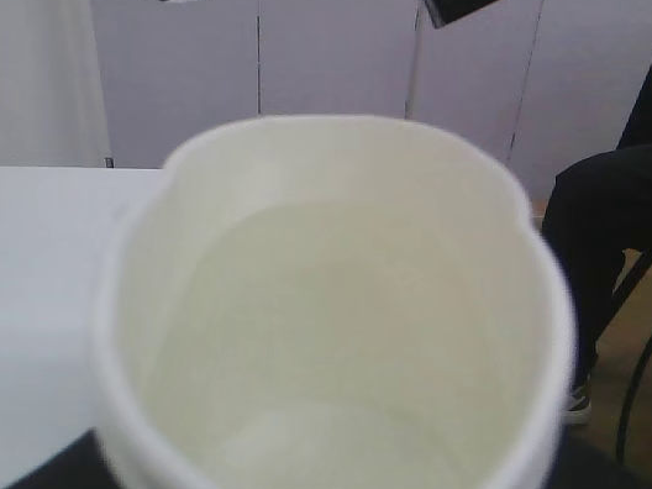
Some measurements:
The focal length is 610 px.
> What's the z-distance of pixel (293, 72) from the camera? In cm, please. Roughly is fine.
Approx. 154cm.
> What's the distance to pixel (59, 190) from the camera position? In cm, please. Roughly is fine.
Approx. 44cm.
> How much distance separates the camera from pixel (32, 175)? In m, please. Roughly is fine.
Approx. 0.46m.
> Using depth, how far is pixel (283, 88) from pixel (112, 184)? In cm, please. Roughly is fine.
Approx. 115cm.
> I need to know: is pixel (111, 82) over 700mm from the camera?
Yes.
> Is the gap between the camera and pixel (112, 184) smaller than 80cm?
Yes.
